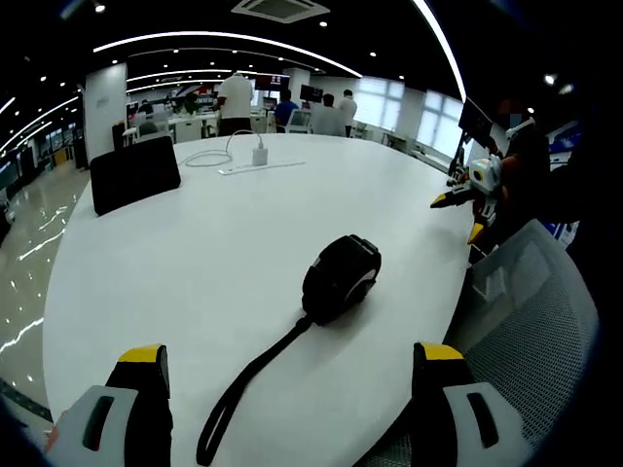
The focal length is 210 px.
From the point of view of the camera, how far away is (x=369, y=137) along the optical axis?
474.3 centimetres

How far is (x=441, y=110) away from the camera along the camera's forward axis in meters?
3.215

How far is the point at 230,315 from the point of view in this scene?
20.6 centimetres

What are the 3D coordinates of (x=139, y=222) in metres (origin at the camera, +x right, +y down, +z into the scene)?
(-0.305, -0.044, 0.301)

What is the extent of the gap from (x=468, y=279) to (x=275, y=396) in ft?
1.357

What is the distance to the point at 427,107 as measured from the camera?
342.6 centimetres

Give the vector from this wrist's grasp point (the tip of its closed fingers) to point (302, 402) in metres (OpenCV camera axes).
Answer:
(-0.003, 0.079, 0.030)

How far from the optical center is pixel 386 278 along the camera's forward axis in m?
0.286

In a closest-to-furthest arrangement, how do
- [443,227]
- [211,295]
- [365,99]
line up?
[211,295], [443,227], [365,99]

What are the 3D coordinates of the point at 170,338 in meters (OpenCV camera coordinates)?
(-0.135, 0.095, 0.167)

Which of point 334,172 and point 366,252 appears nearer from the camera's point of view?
point 366,252

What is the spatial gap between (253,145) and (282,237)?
2.248 feet

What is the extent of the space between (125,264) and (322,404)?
0.311 m

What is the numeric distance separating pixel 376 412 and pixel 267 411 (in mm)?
100

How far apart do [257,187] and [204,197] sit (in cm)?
12.7

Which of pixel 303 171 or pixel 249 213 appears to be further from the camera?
pixel 303 171

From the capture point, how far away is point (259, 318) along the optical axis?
0.209 m

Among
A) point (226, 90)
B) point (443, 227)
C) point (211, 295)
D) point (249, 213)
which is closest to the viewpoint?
point (211, 295)

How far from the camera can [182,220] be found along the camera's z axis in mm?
324

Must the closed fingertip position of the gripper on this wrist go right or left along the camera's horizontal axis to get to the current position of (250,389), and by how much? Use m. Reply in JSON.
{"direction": "left", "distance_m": 0.049}

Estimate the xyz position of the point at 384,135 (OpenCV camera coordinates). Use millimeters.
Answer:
(2071, -2779, 4400)

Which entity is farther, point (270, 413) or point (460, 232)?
point (460, 232)

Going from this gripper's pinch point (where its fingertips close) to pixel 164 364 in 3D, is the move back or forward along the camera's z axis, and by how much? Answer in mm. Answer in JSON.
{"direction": "back", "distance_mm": 37}

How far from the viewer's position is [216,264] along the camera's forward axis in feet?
0.855

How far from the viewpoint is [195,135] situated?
264.0 cm

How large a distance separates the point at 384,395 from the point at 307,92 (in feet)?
13.812

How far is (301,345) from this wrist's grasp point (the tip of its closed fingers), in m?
0.087
